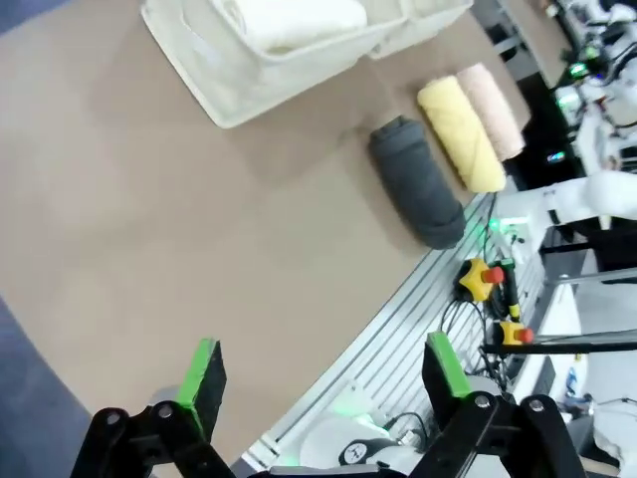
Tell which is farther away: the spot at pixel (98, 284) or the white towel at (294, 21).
the white towel at (294, 21)
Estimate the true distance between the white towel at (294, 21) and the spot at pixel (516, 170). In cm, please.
about 245.3 centimetres
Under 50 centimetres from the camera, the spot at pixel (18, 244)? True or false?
true
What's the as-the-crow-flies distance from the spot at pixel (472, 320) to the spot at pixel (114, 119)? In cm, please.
about 84.3 centimetres
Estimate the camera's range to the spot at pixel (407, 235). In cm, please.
about 54.4 centimetres
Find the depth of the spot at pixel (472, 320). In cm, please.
about 82.6 centimetres
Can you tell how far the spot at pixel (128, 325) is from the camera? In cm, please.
about 32.9 centimetres
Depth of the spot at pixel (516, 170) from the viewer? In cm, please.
about 234.2 centimetres
